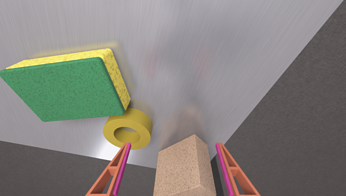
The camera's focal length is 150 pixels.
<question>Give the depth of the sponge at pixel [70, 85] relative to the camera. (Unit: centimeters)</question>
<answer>12.6 centimeters</answer>
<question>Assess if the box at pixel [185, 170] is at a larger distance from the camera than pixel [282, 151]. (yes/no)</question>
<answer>No</answer>
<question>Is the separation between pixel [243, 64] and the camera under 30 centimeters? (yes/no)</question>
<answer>Yes</answer>
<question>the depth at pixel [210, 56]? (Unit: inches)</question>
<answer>5.3 inches</answer>
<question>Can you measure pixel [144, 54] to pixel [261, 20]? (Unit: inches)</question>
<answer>4.0 inches</answer>
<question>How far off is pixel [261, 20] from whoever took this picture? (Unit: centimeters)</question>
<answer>11.6 centimeters</answer>
